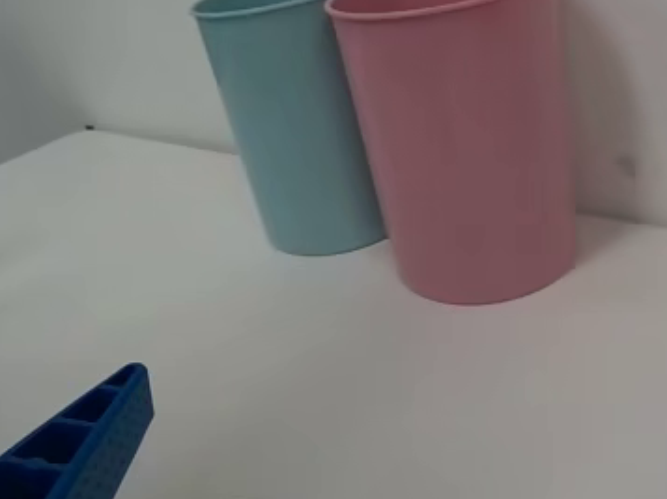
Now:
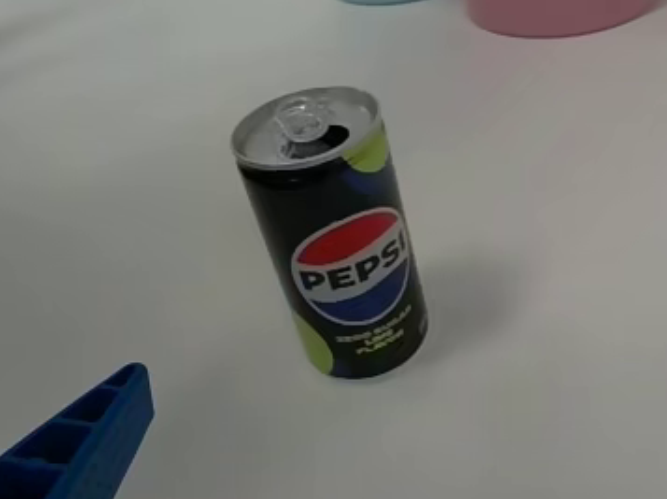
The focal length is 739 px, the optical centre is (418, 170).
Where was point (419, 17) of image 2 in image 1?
[350, 274]
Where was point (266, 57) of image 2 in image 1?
[199, 324]
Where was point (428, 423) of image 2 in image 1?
out of view
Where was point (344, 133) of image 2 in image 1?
out of view
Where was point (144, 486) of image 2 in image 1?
out of view
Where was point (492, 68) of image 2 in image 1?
[420, 345]
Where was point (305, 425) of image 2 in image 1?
out of view
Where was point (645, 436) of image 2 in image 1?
out of view
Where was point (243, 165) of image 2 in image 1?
out of view
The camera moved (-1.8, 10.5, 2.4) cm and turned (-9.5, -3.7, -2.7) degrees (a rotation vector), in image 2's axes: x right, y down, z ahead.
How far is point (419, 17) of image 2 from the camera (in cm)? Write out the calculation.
Same point in image 1: (350, 274)
Lens distortion: small
With the camera's turn undone = (350, 274) rotated by (9.5, 3.7, 2.7) degrees = (397, 148)
Parallax in y = 148 - 17 = 131 px
Pixels from centre = 148 - 170 = -22 px
Depth = (focal length · move down - pixels from centre · move ahead) / parallax = (739 · 10.5 - (-22) · 2.4) / 131 = (7759.5 - (-52.8)) / 131 = 7812.3 / 131 = 59.6 cm
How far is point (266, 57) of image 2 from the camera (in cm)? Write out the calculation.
Same point in image 1: (199, 324)
Lens distortion: small
With the camera's turn undone = (199, 324) rotated by (9.5, 3.7, 2.7) degrees = (250, 189)
Parallax in y = 189 - 57 = 132 px
Pixels from centre = 189 - 170 = 19 px
Depth = (focal length · move down - pixels from centre · move ahead) / parallax = (739 · 10.5 - 19 · 2.4) / 132 = (7759.5 - 45.6) / 132 = 7713.9 / 132 = 58.4 cm
